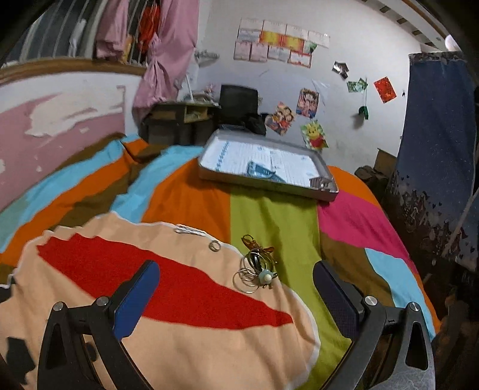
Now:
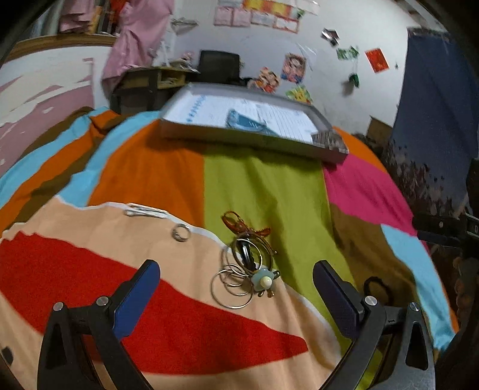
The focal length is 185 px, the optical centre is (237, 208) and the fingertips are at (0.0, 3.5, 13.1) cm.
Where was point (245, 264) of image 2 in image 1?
[255, 268]
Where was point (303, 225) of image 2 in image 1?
[298, 246]
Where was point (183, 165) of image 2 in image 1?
[215, 200]
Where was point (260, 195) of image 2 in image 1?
[268, 224]
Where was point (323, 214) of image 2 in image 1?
[314, 239]
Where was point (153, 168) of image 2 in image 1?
[193, 201]
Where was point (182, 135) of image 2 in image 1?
[214, 178]
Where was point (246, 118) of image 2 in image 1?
[261, 167]
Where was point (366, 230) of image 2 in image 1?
[349, 252]
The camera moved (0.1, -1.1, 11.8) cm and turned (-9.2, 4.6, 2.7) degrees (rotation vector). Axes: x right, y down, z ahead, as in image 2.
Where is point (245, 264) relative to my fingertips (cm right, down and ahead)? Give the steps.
In image 1: (255, 268)
Lens distortion: small
Without the rotation = (255, 268) rotated by (9.2, -4.6, -2.7) degrees = (242, 236)
Shift in y = 236 - 264 = -28 px
Pixels from centre = 236 - 208 = 28 px
Depth = (focal length · move down - pixels from centre · move ahead) / shift = (185 · (-1.1) - 28 · 11.8) / (-28) = (-203.5 - 330.4) / (-28) = -533.9 / (-28) = 19.1 cm
Right of the camera ≈ 0.9 cm
Down from the camera ≈ 6.0 cm
Offset = (right, down, depth) - fingertips = (0.9, 6.0, 19.1) - (0.0, 3.5, 13.1) = (0.9, 2.5, 6.0) cm
Between the fingers? no
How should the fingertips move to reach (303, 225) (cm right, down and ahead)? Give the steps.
In image 1: (298, 246)
Lens distortion: small
Without the rotation = (298, 246) rotated by (9.2, -4.6, -2.7) degrees = (282, 213)
Shift in x = 282 - 303 = -21 px
Pixels from centre = 282 - 237 = 45 px
Depth = (focal length · move right - pixels from centre · move ahead) / shift = (185 · 0.1 - 45 · 11.8) / (-21) = (18.5 - 531) / (-21) = -512.5 / (-21) = 24.4 cm
Right of the camera ≈ 9.2 cm
Down from the camera ≈ 2.3 cm
Offset = (right, down, depth) - fingertips = (9.2, 2.3, 24.4) - (0.0, 3.5, 13.1) = (9.2, -1.2, 11.3) cm
Between the fingers? no
